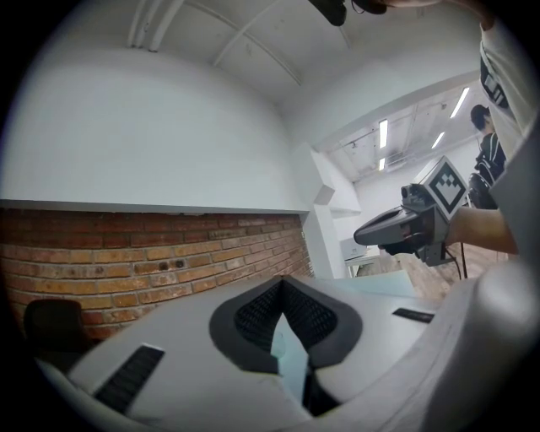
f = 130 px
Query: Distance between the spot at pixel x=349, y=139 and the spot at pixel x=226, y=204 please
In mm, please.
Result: Around 3205 millimetres
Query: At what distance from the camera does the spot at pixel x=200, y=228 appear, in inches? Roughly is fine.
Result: Around 23 inches
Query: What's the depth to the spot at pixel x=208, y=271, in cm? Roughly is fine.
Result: Around 55 centimetres
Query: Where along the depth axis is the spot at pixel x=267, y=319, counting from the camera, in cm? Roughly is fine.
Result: Around 8 centimetres
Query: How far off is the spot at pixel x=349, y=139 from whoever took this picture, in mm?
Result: Around 2447 millimetres
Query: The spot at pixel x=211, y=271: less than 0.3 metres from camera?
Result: No
